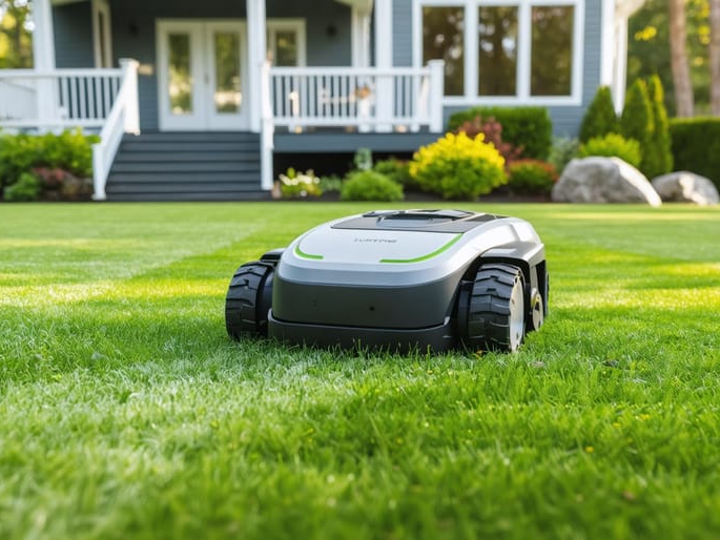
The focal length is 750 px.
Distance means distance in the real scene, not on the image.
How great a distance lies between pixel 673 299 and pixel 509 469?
2.67m

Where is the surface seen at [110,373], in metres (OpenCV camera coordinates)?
(-0.75, 0.31, 2.28)

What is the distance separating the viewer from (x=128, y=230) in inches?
310

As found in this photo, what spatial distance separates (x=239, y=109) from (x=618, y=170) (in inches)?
382

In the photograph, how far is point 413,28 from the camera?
1832 cm

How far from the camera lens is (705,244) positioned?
7019 millimetres

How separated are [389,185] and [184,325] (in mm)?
10770

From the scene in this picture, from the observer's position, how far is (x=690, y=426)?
5.81 ft

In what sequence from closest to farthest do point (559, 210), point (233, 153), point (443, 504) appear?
point (443, 504) < point (559, 210) < point (233, 153)

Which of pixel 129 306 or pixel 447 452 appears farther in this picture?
pixel 129 306

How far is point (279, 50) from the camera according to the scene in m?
19.2

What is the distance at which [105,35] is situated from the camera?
18903 millimetres

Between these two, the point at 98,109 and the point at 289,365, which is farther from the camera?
the point at 98,109

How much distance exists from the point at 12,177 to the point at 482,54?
446 inches

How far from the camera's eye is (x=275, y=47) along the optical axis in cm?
1920

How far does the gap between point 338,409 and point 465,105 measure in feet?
57.1

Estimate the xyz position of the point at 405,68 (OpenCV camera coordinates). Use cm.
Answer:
(100, -444, 1651)

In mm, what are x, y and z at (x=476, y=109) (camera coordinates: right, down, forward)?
(2644, -3630, 16912)

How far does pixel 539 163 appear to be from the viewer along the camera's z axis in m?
15.6

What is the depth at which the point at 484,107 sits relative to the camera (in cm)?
1716

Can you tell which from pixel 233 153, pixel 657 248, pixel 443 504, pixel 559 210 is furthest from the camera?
pixel 233 153

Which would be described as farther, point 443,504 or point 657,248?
point 657,248

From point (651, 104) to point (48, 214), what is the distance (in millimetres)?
13708
